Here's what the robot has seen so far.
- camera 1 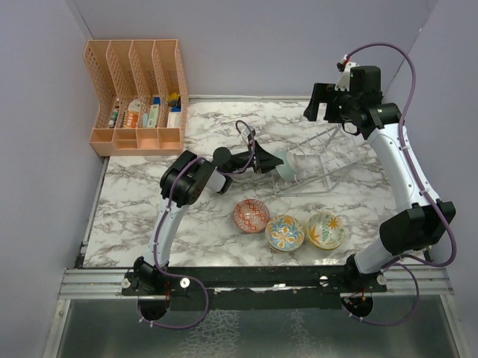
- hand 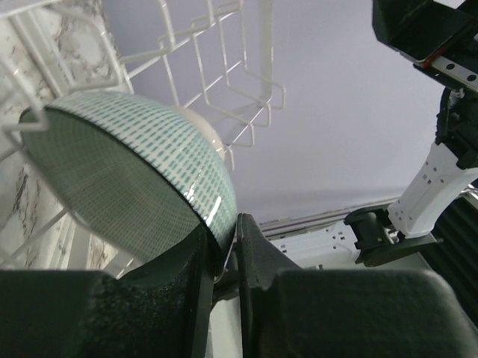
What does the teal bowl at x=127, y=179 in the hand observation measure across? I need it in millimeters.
Around 82 millimeters.
